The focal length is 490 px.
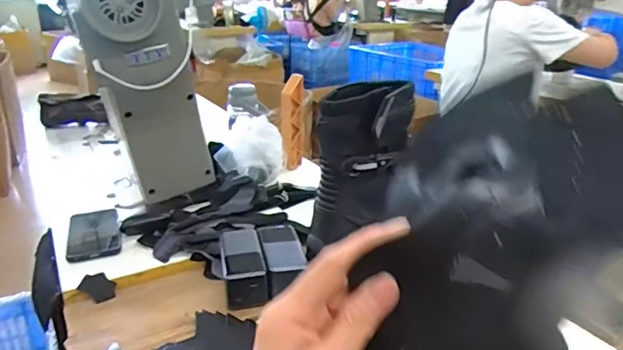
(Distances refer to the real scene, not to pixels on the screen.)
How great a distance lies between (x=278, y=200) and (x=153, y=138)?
0.837 ft

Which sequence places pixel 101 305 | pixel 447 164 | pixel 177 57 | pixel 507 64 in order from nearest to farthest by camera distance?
pixel 447 164 → pixel 101 305 → pixel 177 57 → pixel 507 64

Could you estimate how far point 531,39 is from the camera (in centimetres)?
163.2

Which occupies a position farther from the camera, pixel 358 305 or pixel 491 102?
pixel 491 102

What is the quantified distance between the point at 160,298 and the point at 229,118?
564 mm

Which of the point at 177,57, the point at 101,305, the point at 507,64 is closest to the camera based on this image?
the point at 101,305

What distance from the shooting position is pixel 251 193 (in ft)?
3.023

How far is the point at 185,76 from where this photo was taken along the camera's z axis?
2.731 feet

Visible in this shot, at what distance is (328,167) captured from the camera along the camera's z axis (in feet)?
2.154

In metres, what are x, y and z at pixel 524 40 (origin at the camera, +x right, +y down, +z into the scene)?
(0.709, -0.448, 1.631)

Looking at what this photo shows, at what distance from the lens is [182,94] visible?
847 millimetres

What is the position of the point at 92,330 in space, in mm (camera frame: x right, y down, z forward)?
(-268, 191, 602)

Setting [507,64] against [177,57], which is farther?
[507,64]

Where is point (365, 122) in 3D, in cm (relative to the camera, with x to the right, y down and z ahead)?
(6.7, -6.5, 60.8)

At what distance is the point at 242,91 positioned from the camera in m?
1.131

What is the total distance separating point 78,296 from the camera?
68.9 cm

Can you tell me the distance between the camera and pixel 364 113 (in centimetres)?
60.4

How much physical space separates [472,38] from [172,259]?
1446 mm

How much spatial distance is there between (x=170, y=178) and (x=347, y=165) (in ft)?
1.371

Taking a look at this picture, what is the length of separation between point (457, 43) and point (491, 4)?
194 millimetres

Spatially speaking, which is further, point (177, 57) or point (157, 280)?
point (177, 57)

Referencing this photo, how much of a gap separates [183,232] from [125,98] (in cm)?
23.7

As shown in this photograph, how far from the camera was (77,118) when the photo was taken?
1.531 meters
